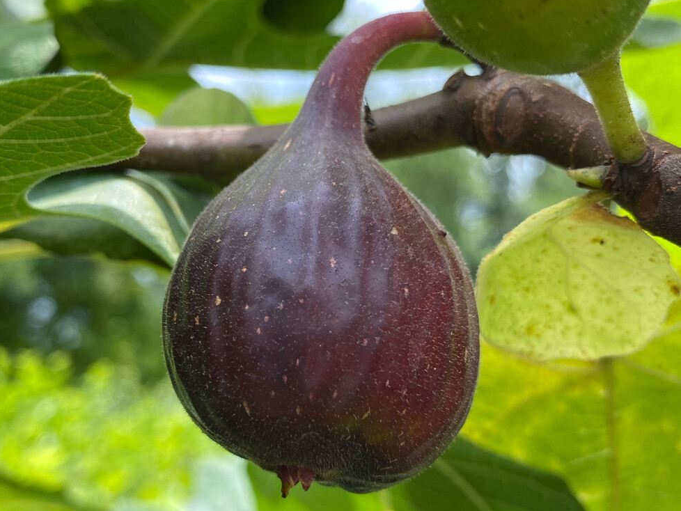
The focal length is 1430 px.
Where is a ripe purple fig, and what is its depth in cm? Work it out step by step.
Location: (327, 301)
Edges: (319, 481), (340, 42)
Apparent size = √((340 − 319)² + (481 − 42)²) = 440 px
True size ≈ 6.1 cm
Depth = focal length × true size / apparent size = 1430 × 6.1 / 440 = 19.8 cm
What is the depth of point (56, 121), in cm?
21.1
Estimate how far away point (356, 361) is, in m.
0.194
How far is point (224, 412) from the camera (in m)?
0.202
